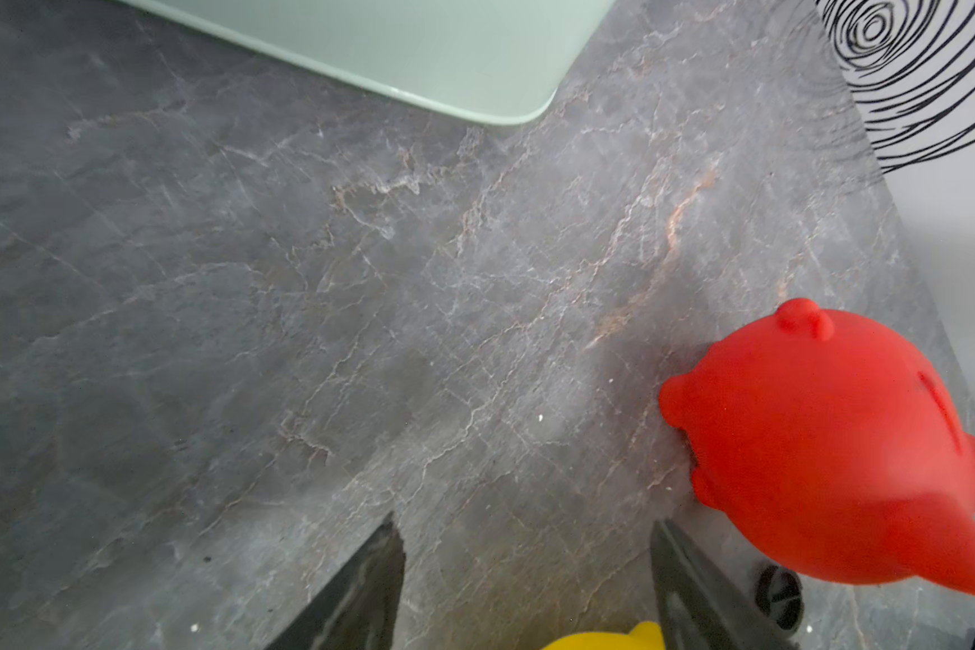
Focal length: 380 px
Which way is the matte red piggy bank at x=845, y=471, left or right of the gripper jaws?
right

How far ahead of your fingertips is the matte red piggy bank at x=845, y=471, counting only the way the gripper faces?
4.0 centimeters

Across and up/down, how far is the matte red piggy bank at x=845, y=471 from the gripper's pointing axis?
12.0 centimeters right and 2.2 centimeters down

